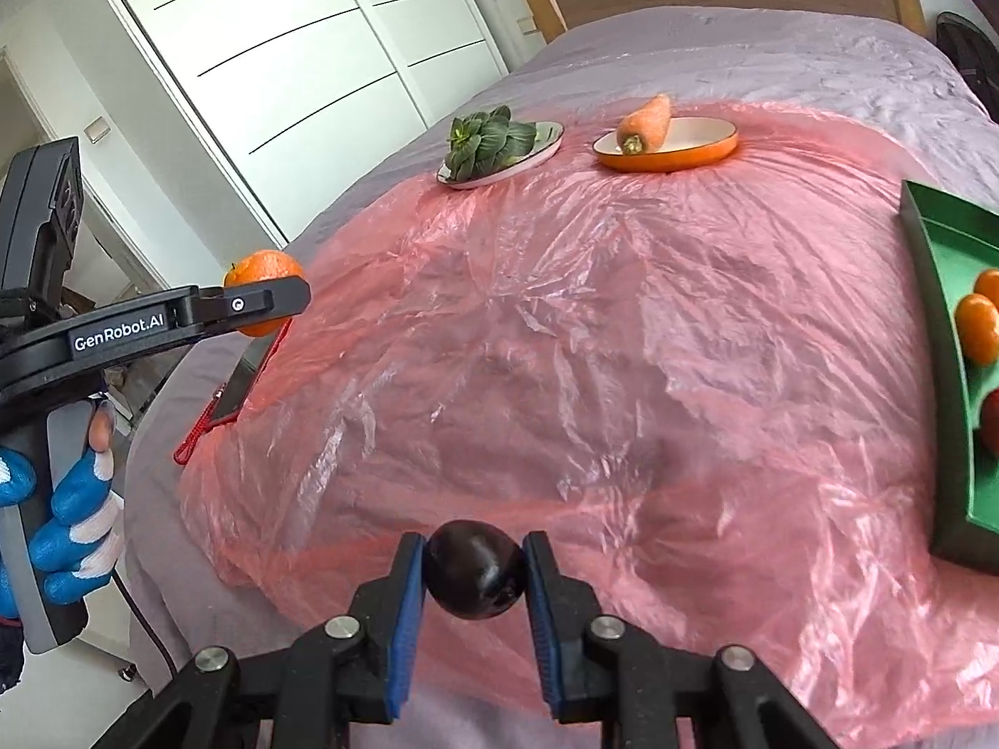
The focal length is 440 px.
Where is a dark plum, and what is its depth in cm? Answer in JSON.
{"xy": [476, 580], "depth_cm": 10.2}
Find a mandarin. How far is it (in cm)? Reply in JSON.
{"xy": [258, 270], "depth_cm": 18.0}
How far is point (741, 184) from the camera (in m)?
0.272
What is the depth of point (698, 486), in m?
0.162
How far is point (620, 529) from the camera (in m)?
0.168
